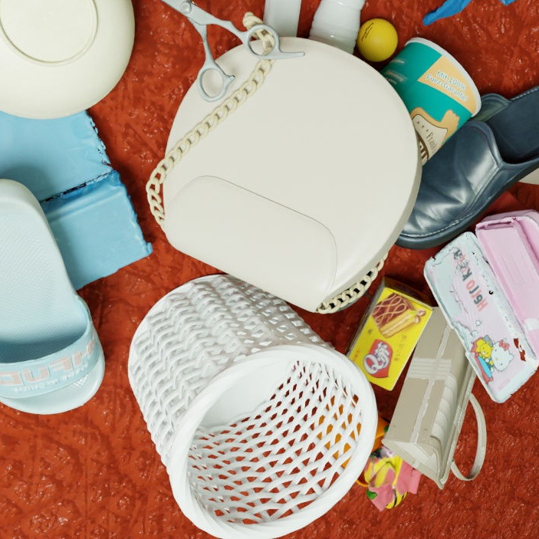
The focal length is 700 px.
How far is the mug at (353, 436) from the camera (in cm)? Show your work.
Opposite edges: (316, 434), (368, 486)
True size ≈ 8.8 cm
Apparent size = √((368 - 316)² + (486 - 434)²) = 74 px
Distance = focal length × true size / apparent size = 700 × 8.8 / 74 = 83.2 cm
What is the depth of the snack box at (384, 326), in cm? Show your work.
Opposite edges: (415, 290), (370, 382)
True size ≈ 11.7 cm
Apparent size = √((415 - 370)² + (382 - 290)²) = 102 px
Distance = focal length × true size / apparent size = 700 × 11.7 / 102 = 80.3 cm
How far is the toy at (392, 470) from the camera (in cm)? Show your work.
Opposite edges: (377, 433), (417, 490)
True size ≈ 7.9 cm
Apparent size = √((417 - 377)² + (490 - 433)²) = 70 px
Distance = focal length × true size / apparent size = 700 × 7.9 / 70 = 79.0 cm
